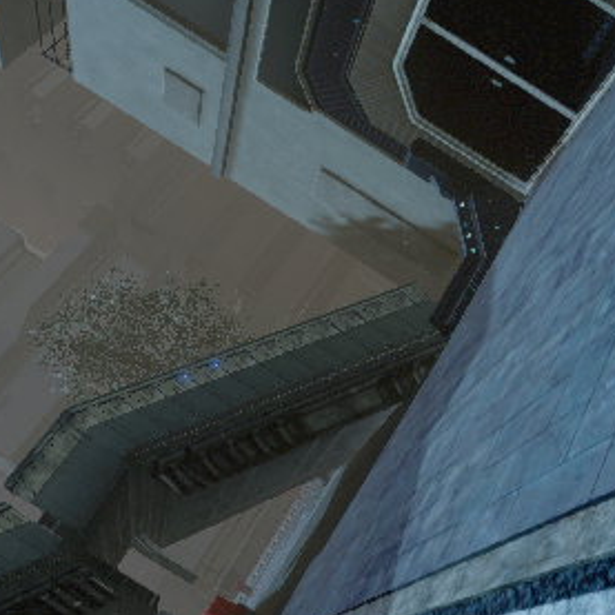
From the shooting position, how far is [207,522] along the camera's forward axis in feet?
43.9

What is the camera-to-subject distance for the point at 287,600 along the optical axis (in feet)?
34.0

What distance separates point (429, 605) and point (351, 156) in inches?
477

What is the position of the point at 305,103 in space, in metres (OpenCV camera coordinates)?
(-0.02, -3.87, 14.95)

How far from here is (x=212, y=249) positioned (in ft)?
122

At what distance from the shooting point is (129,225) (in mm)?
36848

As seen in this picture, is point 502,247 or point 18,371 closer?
point 502,247

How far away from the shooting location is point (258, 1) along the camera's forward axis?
13.8 meters

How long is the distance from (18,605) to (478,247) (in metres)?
9.00

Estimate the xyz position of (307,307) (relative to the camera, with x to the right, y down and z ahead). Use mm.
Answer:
(33, 251, 36644)

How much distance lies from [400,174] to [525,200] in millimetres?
2603

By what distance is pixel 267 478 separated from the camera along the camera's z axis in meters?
12.4

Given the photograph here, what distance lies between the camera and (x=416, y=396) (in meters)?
10.8

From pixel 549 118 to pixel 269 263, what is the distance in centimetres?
2579

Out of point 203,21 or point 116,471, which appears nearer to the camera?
point 116,471

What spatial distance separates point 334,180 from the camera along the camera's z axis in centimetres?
1581

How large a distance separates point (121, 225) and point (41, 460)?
29.1 metres

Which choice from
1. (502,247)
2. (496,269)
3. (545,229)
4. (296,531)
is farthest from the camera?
(296,531)

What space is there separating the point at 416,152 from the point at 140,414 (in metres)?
6.74

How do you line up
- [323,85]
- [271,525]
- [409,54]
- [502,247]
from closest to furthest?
[502,247]
[409,54]
[323,85]
[271,525]

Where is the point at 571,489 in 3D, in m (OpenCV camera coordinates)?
(1.19, 0.82, 3.06)

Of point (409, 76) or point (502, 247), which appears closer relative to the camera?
point (502, 247)

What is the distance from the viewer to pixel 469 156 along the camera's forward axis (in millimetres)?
13600
